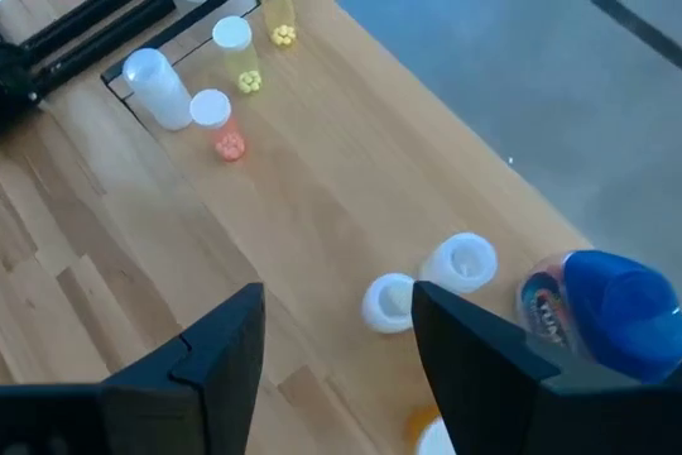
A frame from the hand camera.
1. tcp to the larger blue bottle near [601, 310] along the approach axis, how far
Approximately 2.8 in
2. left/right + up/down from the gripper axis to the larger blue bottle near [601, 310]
Right: 5.1 in and down: 1.9 in
